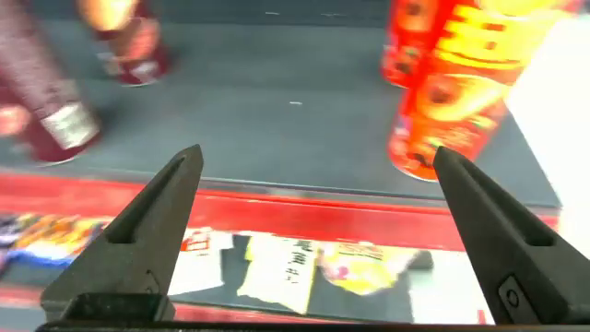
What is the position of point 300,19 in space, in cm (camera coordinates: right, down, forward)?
(1.0, -21.2, 43.7)

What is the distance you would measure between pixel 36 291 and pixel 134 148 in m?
0.565

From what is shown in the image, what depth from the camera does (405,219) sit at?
24.1 cm

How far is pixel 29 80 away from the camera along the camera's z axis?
0.718ft

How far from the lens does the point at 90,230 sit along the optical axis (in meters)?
0.653

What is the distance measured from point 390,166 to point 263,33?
0.286m

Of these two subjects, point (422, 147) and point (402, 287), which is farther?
point (402, 287)

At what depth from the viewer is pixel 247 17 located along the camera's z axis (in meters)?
0.443

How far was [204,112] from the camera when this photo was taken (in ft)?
1.029

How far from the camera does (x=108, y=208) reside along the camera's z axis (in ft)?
0.884

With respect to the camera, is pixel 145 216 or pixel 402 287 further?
pixel 402 287

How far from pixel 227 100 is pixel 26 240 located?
634 millimetres

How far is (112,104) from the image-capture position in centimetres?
32.8

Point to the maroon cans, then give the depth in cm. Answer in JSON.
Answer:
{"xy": [55, 101], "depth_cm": 24.0}

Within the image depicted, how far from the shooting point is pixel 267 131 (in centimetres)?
29.2

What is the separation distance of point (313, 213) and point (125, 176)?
0.165 metres

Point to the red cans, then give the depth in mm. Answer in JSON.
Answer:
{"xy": [461, 92], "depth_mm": 187}

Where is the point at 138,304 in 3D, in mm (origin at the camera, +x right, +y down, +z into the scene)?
(-32, 29, 63)

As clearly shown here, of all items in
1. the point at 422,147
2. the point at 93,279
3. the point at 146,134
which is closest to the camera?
the point at 93,279
